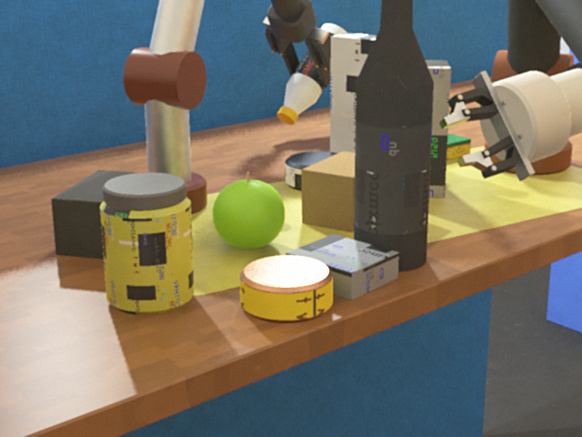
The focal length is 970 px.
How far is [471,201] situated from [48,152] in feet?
2.037

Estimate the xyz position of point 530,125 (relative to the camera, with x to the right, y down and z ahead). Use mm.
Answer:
(211, -82, 855)

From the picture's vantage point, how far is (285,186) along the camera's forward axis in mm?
1268

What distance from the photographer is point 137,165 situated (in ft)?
4.502

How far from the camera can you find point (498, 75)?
1.301 m

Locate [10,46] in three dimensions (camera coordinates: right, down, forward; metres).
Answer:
(-0.387, -0.237, 1.339)

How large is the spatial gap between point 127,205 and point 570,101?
409 mm

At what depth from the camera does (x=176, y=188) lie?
858 millimetres

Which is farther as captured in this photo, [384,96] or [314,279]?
[384,96]

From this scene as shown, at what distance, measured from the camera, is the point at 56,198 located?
3.311 ft

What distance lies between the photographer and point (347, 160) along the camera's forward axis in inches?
44.81

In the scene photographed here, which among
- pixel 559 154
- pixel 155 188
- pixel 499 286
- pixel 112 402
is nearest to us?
pixel 112 402

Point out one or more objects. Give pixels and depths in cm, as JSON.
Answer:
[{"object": "box", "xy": [352, 264], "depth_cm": 91.8}]

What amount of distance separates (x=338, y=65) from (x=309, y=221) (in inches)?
10.74

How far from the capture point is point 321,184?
1094mm

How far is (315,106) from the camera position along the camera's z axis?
174.0 cm

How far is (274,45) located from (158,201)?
66.3 centimetres

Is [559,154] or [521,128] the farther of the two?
[559,154]
